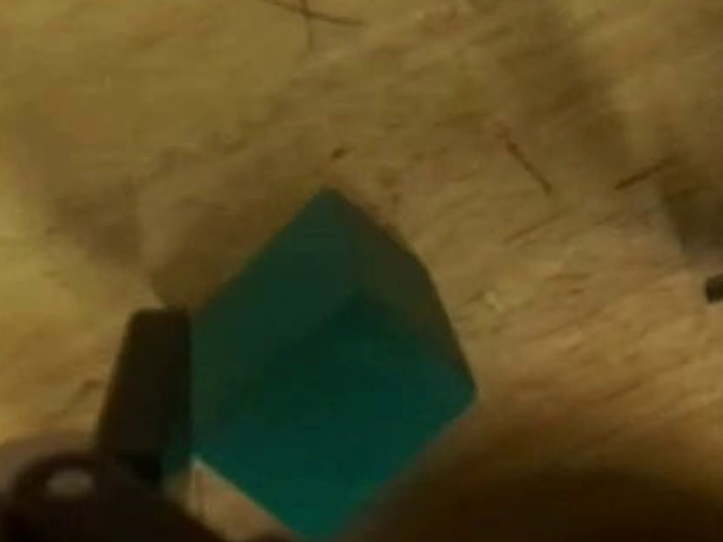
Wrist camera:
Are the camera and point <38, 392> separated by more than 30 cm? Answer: Nope.
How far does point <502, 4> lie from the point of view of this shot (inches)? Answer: 7.1 in from the camera.
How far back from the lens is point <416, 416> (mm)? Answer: 167 mm.
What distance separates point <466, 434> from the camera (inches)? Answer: 8.3 in.
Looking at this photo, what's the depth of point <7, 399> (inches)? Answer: 7.8 in, roughly.
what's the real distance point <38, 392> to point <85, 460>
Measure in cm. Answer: It's about 8.6 cm.
